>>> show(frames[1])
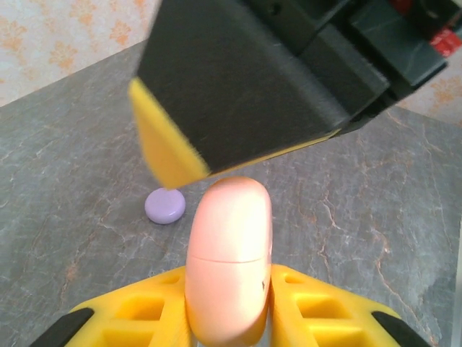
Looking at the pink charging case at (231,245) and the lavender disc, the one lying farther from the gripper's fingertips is the lavender disc.
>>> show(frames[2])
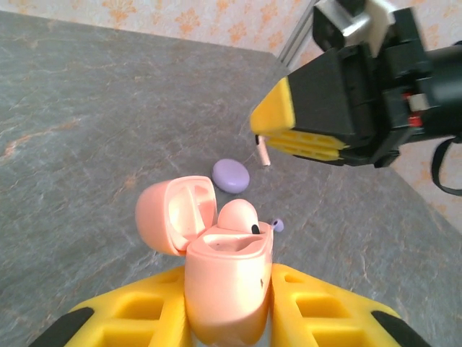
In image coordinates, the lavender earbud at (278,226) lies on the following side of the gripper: right.
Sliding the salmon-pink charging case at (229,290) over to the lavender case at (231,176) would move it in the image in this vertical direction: up.
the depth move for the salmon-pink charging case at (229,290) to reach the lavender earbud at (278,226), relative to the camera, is farther
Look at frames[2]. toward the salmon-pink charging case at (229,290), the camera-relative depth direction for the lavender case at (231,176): closer
